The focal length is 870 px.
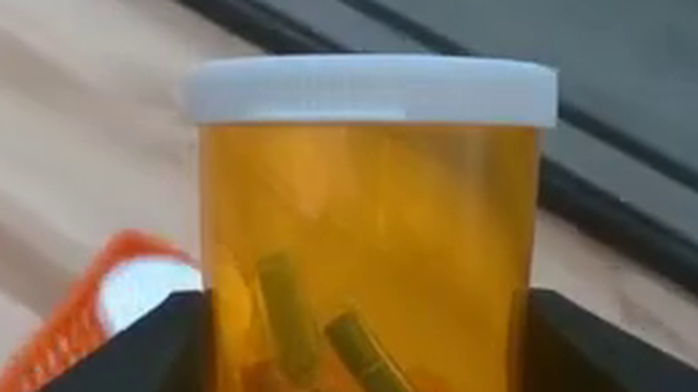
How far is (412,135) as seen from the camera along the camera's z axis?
8.7cm

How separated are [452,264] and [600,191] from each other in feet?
1.445

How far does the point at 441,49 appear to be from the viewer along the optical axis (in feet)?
6.905

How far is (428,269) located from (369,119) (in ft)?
0.054

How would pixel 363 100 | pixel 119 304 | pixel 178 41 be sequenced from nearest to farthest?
pixel 363 100, pixel 119 304, pixel 178 41

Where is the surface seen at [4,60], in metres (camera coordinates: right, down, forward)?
(-0.184, -0.072, 0.449)

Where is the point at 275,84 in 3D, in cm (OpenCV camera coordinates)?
(-0.8, -1.1, 8.7)

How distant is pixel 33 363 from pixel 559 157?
1.756 meters

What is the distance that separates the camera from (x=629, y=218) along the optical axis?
500mm

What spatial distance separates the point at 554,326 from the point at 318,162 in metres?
0.031

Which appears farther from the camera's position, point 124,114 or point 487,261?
point 124,114

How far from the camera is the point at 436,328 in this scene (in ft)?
0.296

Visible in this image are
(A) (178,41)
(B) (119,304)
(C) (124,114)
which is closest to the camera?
(B) (119,304)

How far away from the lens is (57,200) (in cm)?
40.1

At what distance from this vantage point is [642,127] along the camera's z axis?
212.2cm

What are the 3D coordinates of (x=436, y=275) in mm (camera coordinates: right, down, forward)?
(9, 8, 90)

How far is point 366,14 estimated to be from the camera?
6.892 feet

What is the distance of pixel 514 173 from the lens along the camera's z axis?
0.094 meters

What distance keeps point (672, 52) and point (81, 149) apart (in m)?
2.239

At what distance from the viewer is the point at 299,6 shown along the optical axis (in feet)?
6.691

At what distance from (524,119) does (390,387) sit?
3.1cm

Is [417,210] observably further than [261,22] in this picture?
No

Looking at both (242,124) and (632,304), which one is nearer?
(242,124)
